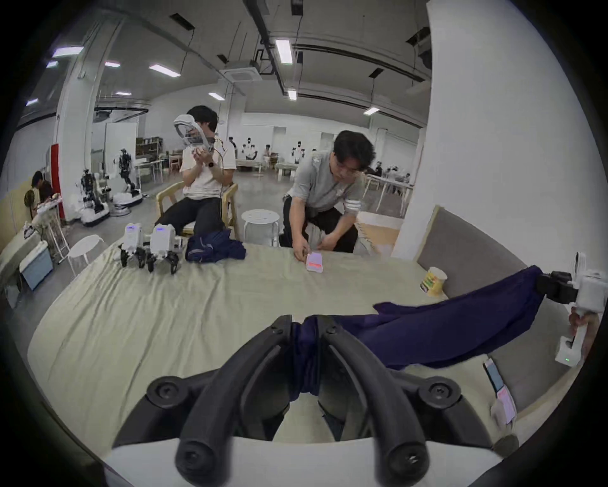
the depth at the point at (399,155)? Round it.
~6.15 m.
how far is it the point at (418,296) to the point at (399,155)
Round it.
~7.47 m.
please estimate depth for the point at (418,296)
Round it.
~0.71 m.
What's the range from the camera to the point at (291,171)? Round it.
~6.73 m.
